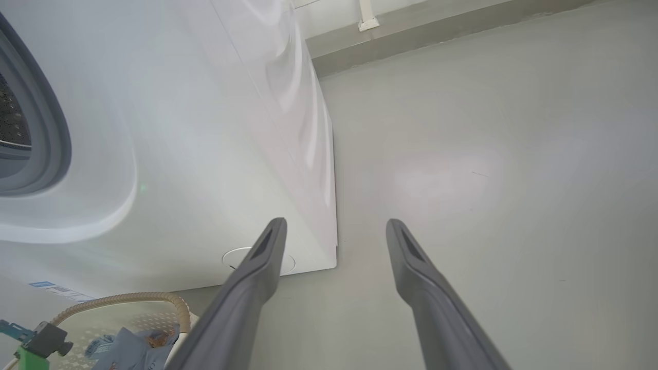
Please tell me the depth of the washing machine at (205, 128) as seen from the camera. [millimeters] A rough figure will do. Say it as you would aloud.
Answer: one hundred ninety-seven millimetres
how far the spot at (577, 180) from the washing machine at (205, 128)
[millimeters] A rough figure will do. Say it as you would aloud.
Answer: five hundred thirty-three millimetres
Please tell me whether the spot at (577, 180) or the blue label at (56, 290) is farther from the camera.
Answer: the blue label at (56, 290)
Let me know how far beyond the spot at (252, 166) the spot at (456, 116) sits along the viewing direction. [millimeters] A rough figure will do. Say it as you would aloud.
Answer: three hundred forty-two millimetres
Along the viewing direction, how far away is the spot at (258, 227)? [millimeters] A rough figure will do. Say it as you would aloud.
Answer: three hundred three millimetres
